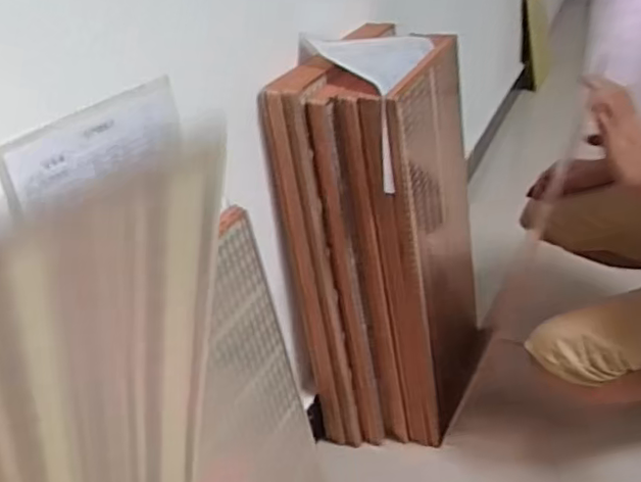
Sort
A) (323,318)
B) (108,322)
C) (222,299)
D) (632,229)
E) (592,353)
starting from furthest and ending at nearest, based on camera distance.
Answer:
(632,229) > (323,318) > (592,353) > (222,299) > (108,322)

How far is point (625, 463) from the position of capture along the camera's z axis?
3.796ft

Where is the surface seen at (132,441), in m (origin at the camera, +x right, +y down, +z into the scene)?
(-0.061, 0.064, 0.204)

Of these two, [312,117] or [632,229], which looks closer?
[312,117]

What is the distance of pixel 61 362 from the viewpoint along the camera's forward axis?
155 mm

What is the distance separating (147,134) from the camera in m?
0.630

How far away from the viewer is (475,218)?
2579 millimetres

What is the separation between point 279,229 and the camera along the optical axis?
87.8cm

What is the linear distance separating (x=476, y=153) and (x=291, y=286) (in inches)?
45.90

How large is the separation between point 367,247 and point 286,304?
5.92 inches

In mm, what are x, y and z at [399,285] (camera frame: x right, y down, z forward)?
(112, 63, 900)

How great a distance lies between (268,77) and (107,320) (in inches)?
30.05

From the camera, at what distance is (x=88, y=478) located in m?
0.191

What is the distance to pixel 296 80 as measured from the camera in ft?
2.696

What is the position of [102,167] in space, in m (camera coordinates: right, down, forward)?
(-0.201, -0.067, 0.586)

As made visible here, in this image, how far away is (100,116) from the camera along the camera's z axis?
22.66 inches

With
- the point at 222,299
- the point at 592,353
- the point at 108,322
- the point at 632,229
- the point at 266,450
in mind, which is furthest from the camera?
the point at 632,229

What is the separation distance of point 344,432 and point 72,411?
0.902 m

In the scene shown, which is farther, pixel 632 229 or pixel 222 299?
pixel 632 229

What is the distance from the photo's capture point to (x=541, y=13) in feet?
8.307

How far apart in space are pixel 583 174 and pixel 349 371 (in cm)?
53.1

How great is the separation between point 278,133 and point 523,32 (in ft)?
6.654

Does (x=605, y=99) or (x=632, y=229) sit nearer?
(x=605, y=99)
